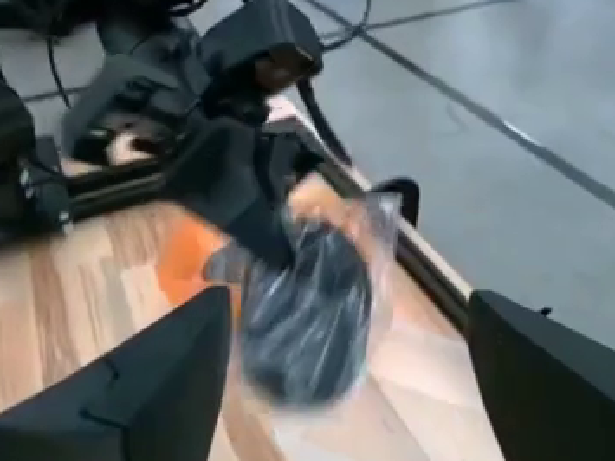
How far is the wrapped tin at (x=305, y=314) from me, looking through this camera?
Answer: Its depth is about 0.293 m.
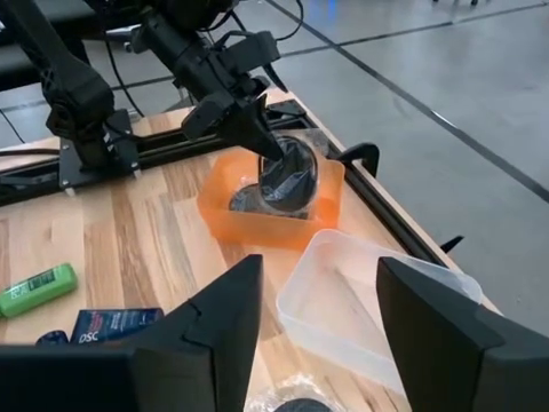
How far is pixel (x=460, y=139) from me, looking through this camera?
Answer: Its depth is about 2.251 m.
